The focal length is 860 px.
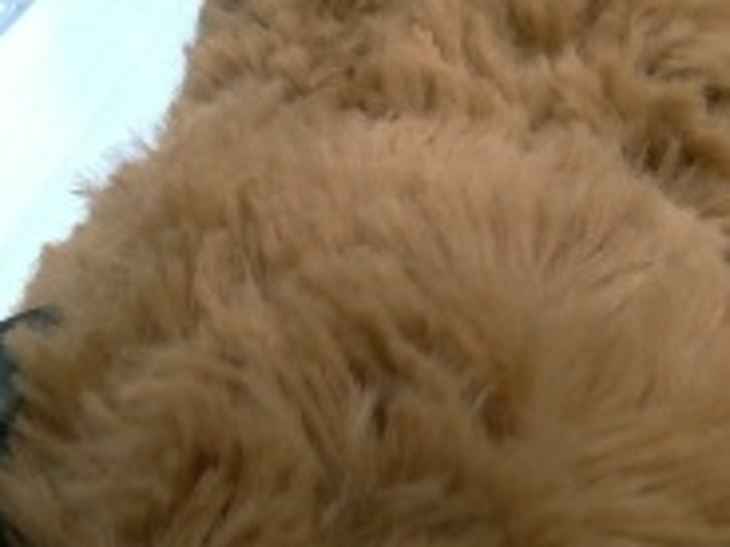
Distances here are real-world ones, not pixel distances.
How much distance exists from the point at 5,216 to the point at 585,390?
20.1cm

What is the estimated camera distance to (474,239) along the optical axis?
7.6 centimetres

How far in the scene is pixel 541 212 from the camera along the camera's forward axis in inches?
3.13

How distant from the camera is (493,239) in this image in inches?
3.01

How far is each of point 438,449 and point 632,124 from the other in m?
0.05

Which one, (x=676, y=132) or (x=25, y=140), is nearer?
(x=676, y=132)

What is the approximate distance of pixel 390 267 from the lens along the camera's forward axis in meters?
0.07

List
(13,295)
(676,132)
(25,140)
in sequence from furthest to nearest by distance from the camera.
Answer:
(25,140) → (13,295) → (676,132)

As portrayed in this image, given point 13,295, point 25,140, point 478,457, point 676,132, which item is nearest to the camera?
point 478,457

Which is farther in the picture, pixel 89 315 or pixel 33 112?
pixel 33 112

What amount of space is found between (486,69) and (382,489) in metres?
0.05

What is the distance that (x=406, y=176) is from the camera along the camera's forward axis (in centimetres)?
8.1

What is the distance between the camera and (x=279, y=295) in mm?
73

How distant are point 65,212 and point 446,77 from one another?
16.4cm

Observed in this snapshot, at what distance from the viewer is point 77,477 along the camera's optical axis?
2.66 inches

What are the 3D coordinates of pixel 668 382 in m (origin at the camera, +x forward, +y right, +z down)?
(0.070, 0.025, 0.009)

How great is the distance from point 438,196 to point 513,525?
3.1 centimetres

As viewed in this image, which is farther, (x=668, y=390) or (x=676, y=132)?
(x=676, y=132)

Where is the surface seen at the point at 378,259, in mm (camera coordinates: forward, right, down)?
(74, 1, -1)

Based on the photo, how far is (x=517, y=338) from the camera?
0.07 meters

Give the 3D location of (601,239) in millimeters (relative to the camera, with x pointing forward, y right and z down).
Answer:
(79, 22, -3)

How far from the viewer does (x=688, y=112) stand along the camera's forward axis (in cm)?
9.3
